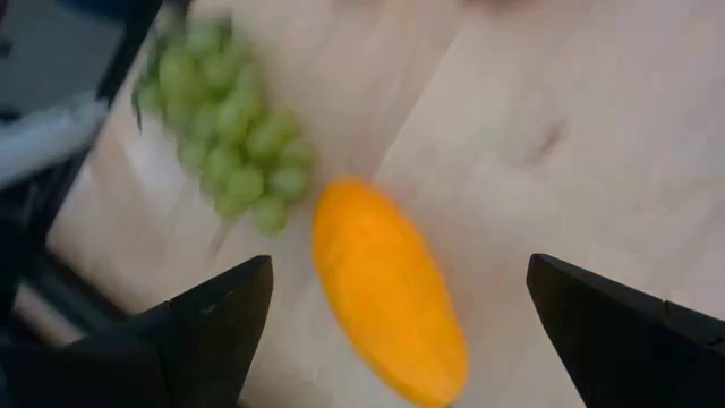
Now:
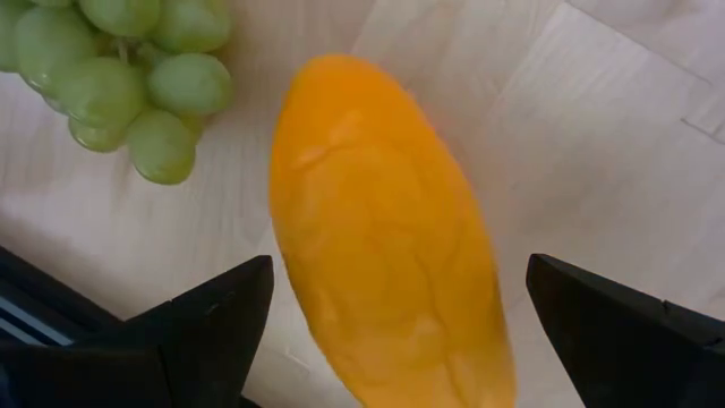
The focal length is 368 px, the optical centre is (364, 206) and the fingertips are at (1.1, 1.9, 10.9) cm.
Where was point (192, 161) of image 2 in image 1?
[282, 224]
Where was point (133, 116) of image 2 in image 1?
[257, 196]
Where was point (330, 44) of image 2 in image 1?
[360, 168]
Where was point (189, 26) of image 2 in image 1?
[292, 154]
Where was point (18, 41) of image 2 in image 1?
[210, 158]
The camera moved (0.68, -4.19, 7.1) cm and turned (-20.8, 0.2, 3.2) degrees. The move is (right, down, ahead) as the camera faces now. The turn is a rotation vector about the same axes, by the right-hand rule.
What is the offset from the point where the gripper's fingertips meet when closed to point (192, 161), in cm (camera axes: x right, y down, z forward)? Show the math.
Match in image 1: (282, 224)
Lens distortion: small
Without the rotation = (282, 224) rotated by (20.8, -0.2, -3.2) degrees = (274, 91)
Parallax in x = 274 - 192 = 82 px
Pixels from centre = 274 - 364 = -90 px
Depth = (focal length * move right - pixels from centre * move ahead) / parallax = (368 * 0.68 - (-90) * 7.1) / 82 = (250.24 - (-639)) / 82 = 889.24 / 82 = 10.8 cm
Right of the camera = (x - centre x) * depth / focal length = (192 - 364) * 10.8 / 368 = -5.0 cm
Down from the camera = (y - centre y) * depth / focal length = (161 - 206) * 10.8 / 368 = -1.3 cm
Offset = (right, down, depth) - fingertips = (-5.0, -1.3, 10.8) - (1.1, 1.9, 10.9) = (-6.1, -3.2, -0.1) cm
Between the fingers? no
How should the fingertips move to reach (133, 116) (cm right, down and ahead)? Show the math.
Match in image 1: (257, 196)
Lens distortion: small
Without the rotation = (257, 196) rotated by (20.8, -0.2, -3.2) degrees = (243, 61)
Parallax in x = 243 - 133 = 110 px
Pixels from centre = 243 - 364 = -121 px
Depth = (focal length * move right - pixels from centre * move ahead) / parallax = (368 * 0.68 - (-121) * 7.1) / 110 = (250.24 - (-859.1)) / 110 = 1109.34 / 110 = 10.1 cm
Right of the camera = (x - centre x) * depth / focal length = (133 - 364) * 10.1 / 368 = -6.3 cm
Down from the camera = (y - centre y) * depth / focal length = (116 - 206) * 10.1 / 368 = -2.5 cm
Offset = (right, down, depth) - fingertips = (-6.3, -2.5, 10.1) - (1.1, 1.9, 10.9) = (-7.4, -4.4, -0.8) cm
Between the fingers? no
